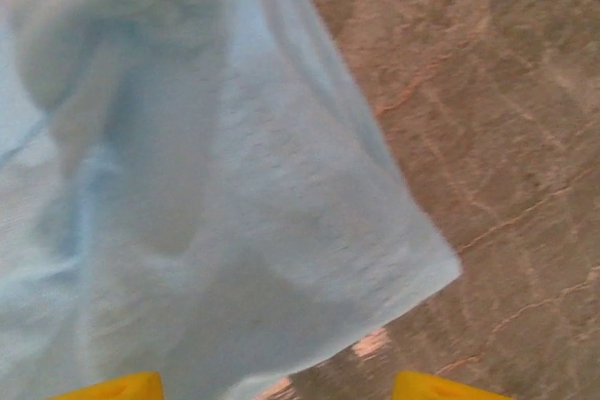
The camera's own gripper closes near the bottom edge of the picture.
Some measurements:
how far left-right is the cloth located at (177, 200) relative to the hand
(a) right 0.028 m
(b) left 0.028 m
b
What's the along-axis gap between the gripper tips and the cloth located at (177, 200)?
(a) 0.024 m
(b) 0.035 m
b
